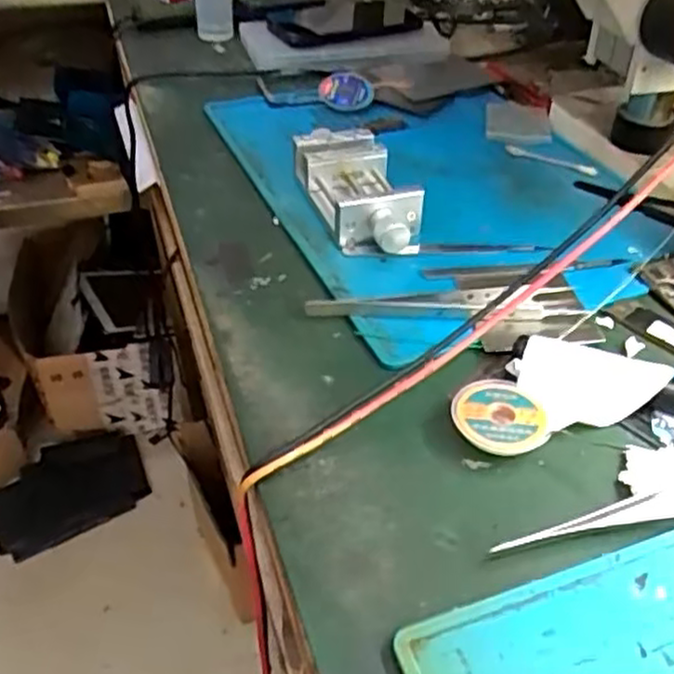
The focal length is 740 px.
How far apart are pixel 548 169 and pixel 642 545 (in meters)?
0.327

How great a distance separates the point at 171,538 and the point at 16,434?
319 mm

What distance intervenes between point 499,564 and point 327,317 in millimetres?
170

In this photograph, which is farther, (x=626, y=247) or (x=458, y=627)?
(x=626, y=247)

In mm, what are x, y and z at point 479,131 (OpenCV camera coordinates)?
(115, -166, 587)

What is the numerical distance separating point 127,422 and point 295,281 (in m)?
0.987

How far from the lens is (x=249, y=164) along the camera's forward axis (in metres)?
0.553

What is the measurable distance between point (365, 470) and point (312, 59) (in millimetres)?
481

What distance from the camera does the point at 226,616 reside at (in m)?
1.114

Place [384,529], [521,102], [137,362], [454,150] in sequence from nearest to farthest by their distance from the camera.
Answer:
[384,529] < [454,150] < [521,102] < [137,362]

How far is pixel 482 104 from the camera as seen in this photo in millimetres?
631

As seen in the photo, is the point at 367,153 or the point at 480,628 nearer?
the point at 480,628

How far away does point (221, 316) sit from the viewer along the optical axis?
16.18 inches

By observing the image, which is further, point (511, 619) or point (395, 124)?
point (395, 124)

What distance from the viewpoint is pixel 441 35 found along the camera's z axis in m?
0.760

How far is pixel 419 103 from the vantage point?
0.624m

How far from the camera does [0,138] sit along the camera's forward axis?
3.370 feet

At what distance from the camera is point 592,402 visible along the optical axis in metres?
0.351

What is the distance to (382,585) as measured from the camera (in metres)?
0.286

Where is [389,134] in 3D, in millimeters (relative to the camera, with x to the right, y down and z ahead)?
(42, -162, 585)

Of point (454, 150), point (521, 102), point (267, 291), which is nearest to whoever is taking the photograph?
point (267, 291)

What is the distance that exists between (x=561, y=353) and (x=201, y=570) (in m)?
0.940

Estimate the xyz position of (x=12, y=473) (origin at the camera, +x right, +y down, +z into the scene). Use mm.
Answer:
(-531, 223, 1266)
